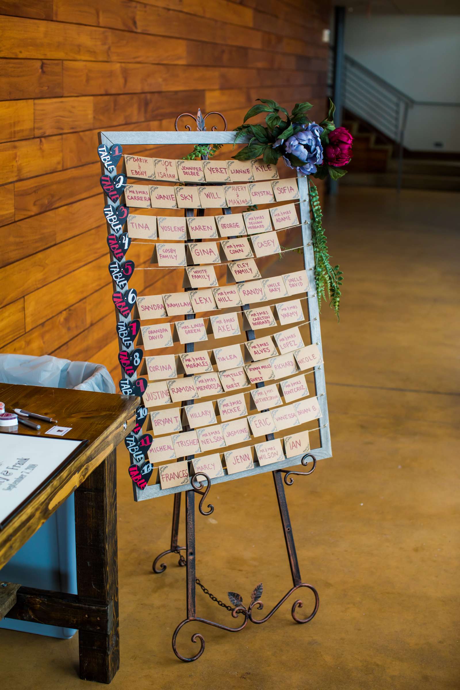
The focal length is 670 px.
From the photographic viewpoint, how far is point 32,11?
2158mm

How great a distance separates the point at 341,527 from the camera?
238cm

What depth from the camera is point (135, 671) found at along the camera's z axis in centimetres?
175

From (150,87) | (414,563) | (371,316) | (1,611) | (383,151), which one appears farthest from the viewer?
(383,151)

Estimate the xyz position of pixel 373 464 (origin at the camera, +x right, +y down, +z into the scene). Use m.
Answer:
(0.60, 0.50, 2.81)

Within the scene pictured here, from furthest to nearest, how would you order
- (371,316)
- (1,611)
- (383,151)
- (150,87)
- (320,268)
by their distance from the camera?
(383,151)
(371,316)
(150,87)
(320,268)
(1,611)

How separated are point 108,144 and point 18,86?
721mm

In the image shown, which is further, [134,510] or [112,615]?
[134,510]

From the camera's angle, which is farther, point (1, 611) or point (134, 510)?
point (134, 510)

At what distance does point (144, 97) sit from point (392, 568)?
230cm

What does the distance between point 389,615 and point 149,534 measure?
2.78 feet

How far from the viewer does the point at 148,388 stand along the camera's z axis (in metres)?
1.69

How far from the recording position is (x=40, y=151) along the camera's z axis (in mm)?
2287

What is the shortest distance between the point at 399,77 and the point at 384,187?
2.46m

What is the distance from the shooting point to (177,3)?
135 inches

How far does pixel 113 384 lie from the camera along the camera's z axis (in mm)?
1856

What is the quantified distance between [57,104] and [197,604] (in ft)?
5.73

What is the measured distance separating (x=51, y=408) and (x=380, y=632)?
1133 millimetres

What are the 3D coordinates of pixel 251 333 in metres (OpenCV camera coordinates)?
(0.06, -0.03, 1.81)

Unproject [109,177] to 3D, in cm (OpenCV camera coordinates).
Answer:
(-28, -39, 158)

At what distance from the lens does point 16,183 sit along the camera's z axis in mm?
2156

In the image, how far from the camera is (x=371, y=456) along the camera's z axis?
288 cm

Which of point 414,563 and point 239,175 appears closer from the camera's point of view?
point 239,175
